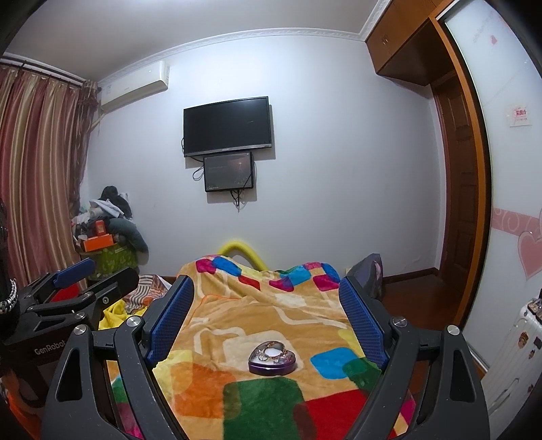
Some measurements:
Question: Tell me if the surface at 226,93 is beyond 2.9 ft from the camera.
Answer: Yes.

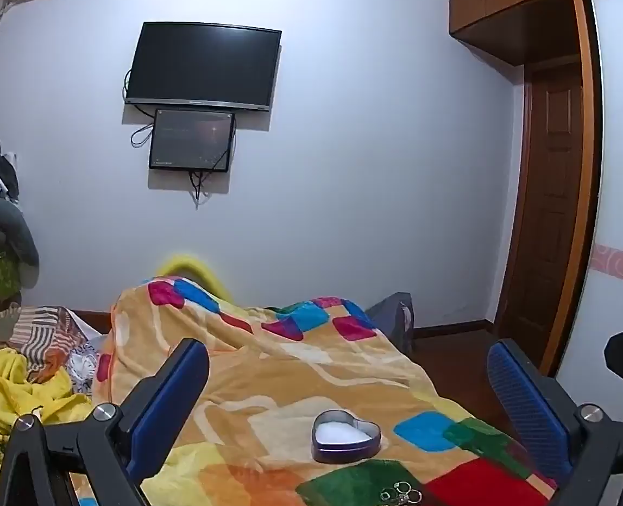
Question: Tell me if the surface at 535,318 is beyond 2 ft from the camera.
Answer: Yes.

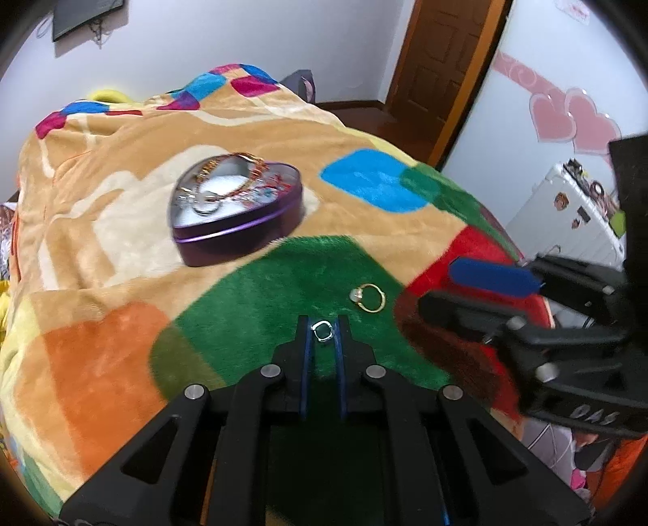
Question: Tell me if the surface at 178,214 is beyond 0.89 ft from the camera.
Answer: No.

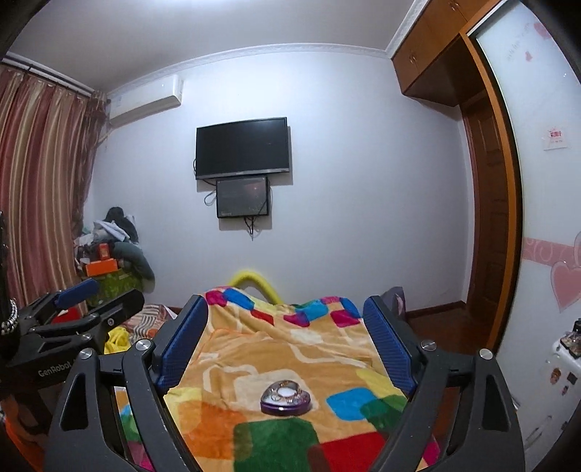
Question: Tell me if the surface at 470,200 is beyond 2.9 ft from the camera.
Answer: Yes.

